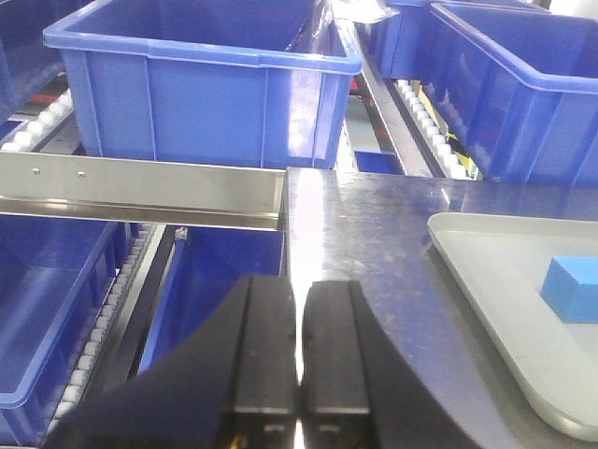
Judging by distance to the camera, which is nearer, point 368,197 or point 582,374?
point 582,374

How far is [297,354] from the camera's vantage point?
0.091 metres

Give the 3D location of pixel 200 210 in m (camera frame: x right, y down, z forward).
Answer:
(-0.123, 0.009, 0.621)

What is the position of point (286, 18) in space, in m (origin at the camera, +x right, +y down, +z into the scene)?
(-0.010, -0.349, 0.874)

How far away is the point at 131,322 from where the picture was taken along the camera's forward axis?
3.506ft

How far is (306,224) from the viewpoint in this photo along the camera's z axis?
1.462ft

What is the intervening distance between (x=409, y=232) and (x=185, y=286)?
74.9 centimetres

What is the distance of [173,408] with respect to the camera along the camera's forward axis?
0.066m

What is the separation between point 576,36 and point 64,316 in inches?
42.92

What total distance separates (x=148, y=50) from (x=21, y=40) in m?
0.357

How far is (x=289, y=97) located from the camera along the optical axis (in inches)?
21.35

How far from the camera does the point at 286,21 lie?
0.877m

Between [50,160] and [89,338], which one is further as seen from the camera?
[89,338]

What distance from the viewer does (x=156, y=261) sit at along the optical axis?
1.286 metres

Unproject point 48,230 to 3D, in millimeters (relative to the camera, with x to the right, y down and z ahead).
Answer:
(-591, 67, 1123)

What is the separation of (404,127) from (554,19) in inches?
16.34

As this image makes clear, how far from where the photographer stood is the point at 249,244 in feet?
3.800

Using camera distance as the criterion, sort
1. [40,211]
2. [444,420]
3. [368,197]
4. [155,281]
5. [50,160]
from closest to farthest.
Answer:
[444,420], [368,197], [50,160], [40,211], [155,281]

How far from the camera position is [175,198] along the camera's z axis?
23.99 inches

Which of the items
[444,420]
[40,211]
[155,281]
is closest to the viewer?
[444,420]

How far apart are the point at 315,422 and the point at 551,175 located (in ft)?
2.064

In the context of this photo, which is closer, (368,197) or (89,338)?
(368,197)

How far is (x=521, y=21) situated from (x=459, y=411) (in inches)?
33.94
